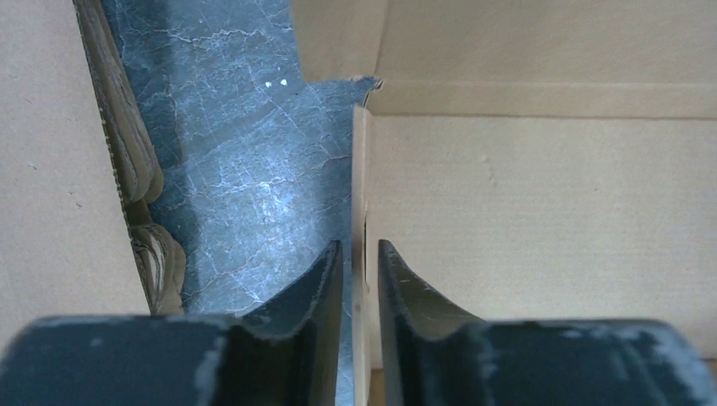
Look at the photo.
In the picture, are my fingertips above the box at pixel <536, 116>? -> no
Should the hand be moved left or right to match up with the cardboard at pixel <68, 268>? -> left
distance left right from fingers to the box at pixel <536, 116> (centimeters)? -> right: 8.4 centimeters
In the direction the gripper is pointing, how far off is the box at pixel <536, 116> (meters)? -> 0.061 meters
